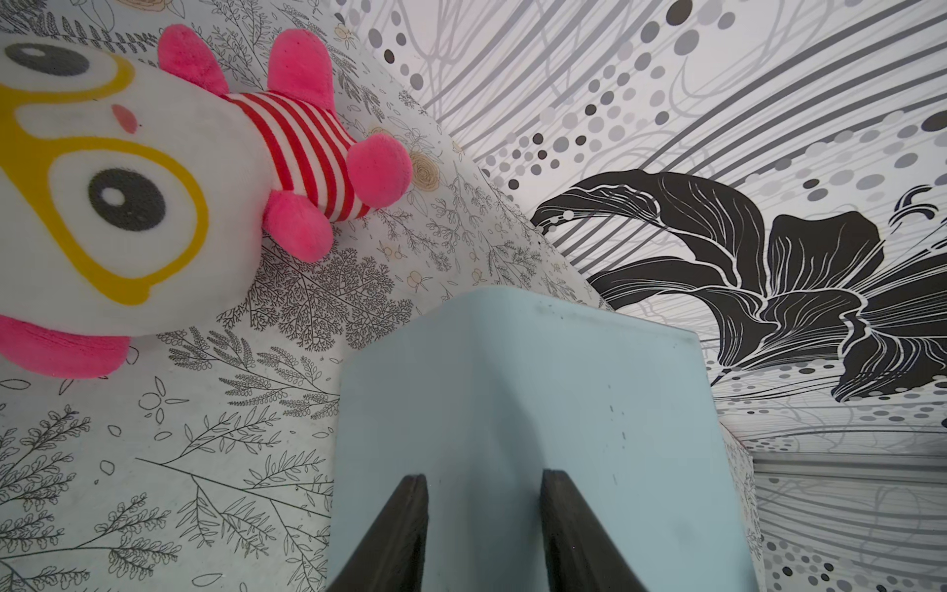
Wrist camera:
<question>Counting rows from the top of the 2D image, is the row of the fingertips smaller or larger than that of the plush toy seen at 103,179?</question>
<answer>The row number is larger for the fingertips.</answer>
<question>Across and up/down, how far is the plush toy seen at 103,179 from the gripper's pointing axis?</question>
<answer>Shift 5.5 in left and 2.7 in up.</answer>
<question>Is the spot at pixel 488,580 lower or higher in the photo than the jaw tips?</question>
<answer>In the photo, the spot at pixel 488,580 appears lower than the jaw tips.</answer>
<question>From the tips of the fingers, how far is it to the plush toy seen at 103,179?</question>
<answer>Around 6.6 in, I'd say.</answer>
